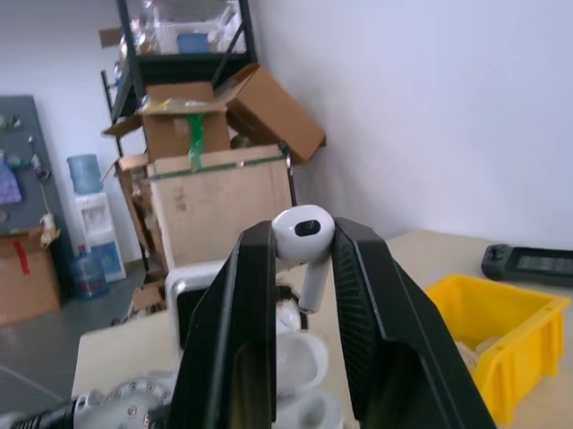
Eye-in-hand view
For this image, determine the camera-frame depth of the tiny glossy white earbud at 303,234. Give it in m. 0.096 meters
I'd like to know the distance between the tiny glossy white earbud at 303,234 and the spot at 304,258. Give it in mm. 7 millimeters
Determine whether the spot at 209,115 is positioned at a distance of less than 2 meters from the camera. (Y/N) Y
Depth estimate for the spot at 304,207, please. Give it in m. 0.101 meters
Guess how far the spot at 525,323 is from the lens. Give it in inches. 12.5 inches
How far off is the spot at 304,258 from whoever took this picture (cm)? 9.8 centimeters
